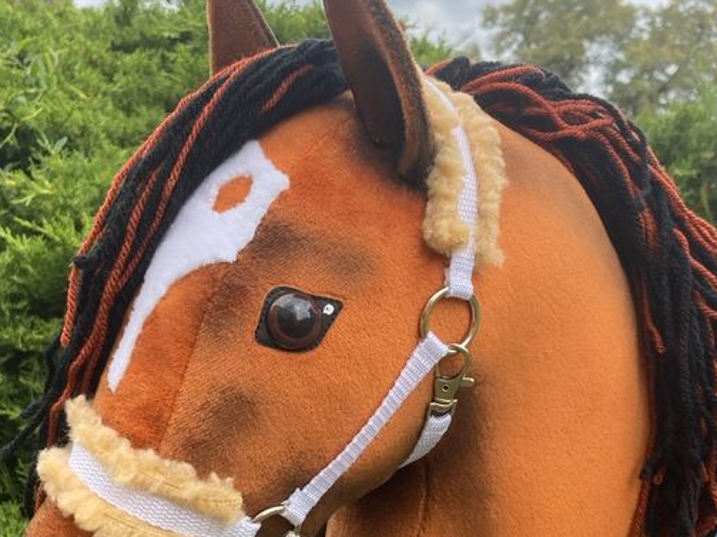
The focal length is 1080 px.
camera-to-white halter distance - 46.4 centimeters.
